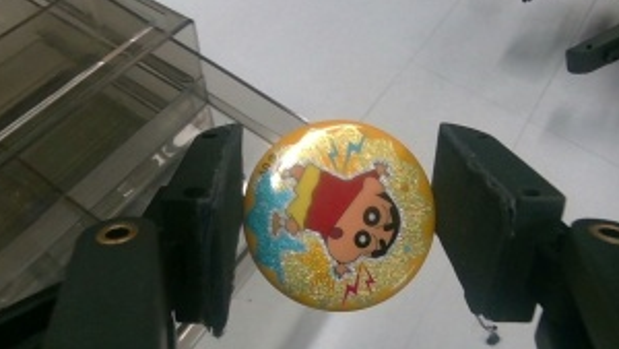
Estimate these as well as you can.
Prompt: the round badge near (x=337, y=193) how wide
No need to be exact. Reply in plain English.
Response: Edge to edge, the round badge near (x=337, y=193) spans 0.04 m.

Prompt: What is the distance between the camera and the round badge near (x=337, y=193)? No need to be exact. Reply in plain English.
Response: From the lens, the round badge near (x=337, y=193) is about 0.10 m away.

